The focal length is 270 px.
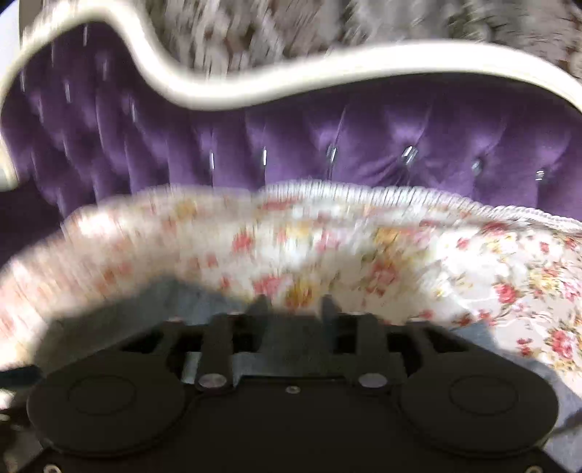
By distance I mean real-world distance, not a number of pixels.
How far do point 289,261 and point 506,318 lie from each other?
189mm

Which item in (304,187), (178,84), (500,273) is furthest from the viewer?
(178,84)

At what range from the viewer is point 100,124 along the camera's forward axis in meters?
0.395

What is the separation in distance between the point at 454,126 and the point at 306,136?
18.6 cm

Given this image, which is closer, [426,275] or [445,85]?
[426,275]

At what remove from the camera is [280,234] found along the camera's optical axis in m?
0.268

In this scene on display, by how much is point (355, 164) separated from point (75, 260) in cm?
41.7

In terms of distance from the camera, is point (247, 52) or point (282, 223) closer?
point (282, 223)

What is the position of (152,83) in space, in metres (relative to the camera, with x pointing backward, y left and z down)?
(-0.383, 0.256, -0.281)

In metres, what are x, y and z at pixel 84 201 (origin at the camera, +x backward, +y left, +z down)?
(-0.460, 0.457, -0.082)

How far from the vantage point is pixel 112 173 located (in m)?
0.442

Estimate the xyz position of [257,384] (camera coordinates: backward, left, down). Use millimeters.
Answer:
(-55, 8, 33)

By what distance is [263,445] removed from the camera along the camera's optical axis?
37 millimetres

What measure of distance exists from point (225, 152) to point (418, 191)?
27.8 centimetres

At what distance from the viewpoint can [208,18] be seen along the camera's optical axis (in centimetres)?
30.4

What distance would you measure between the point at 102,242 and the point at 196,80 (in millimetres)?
303

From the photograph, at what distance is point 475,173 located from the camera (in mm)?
267

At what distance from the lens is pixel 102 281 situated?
0.257 metres

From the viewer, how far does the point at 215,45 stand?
0.338 m

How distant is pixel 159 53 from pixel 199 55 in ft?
0.325

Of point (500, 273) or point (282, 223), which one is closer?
point (500, 273)

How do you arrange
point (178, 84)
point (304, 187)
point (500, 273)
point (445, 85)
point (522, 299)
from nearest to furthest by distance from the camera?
point (522, 299) → point (500, 273) → point (445, 85) → point (304, 187) → point (178, 84)

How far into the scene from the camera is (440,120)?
0.257m
